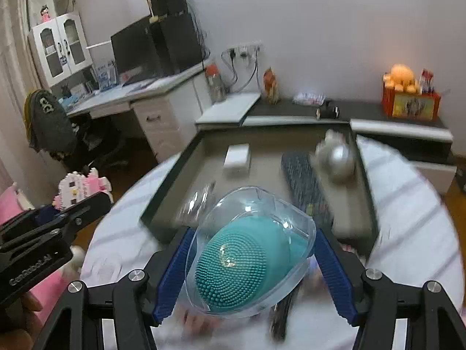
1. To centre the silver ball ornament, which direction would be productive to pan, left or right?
right
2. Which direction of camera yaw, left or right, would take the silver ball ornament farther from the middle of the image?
left
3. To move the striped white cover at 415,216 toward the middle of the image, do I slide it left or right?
left
